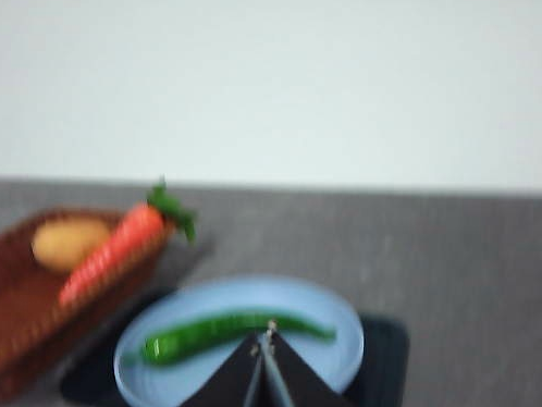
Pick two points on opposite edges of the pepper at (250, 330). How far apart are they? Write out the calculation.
Physical span ≈ 14.5 cm
Edges: (140, 348), (311, 321)
Span in the image = √((311 - 140)² + (348 - 321)²) = 173 px
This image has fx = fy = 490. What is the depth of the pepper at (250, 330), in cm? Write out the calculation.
Distance = focal length · physical span / span in the image = 490 · 14.5 / 173 = 41.1 cm
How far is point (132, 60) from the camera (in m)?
0.760
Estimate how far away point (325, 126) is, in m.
0.719
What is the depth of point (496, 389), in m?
0.364
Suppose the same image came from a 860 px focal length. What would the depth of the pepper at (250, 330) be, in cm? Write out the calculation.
Distance = focal length · physical span / span in the image = 860 · 14.5 / 173 = 72.1 cm
